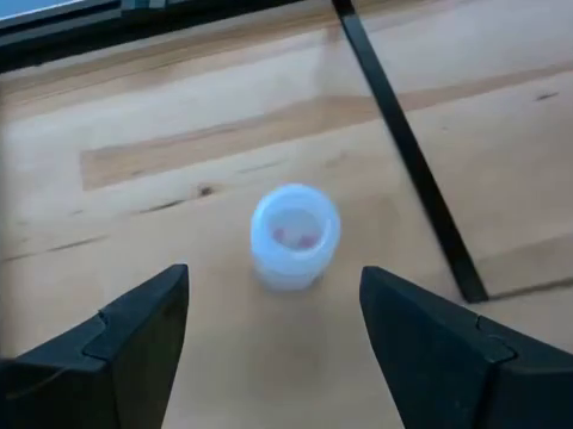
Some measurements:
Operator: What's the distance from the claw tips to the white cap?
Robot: 0.055 m
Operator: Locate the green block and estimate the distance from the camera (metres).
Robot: no green block in view
